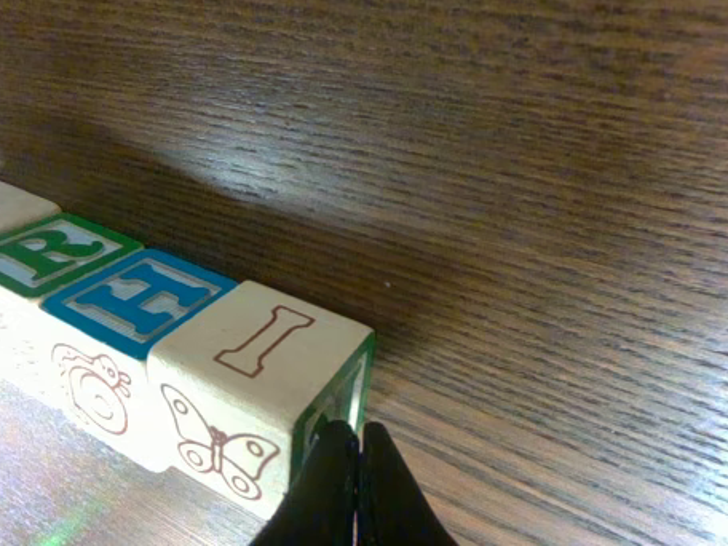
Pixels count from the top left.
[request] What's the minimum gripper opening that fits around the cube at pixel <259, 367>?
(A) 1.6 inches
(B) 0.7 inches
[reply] (A)
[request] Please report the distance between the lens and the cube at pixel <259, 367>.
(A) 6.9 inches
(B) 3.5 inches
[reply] (B)
